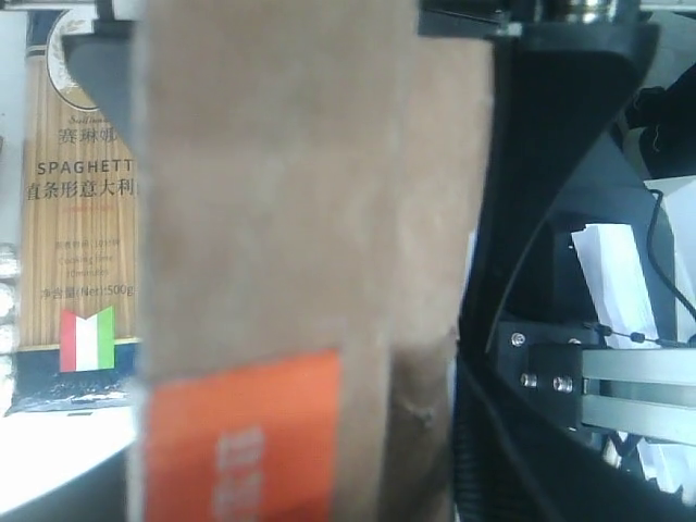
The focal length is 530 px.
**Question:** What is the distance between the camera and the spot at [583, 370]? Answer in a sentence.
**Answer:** The depth is 0.305 m.

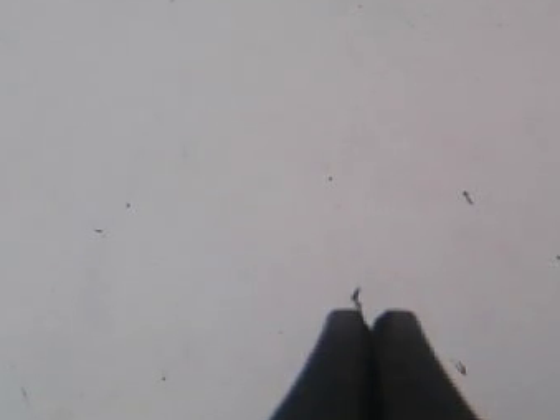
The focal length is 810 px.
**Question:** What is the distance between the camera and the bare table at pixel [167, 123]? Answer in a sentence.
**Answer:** The depth is 0.369 m.

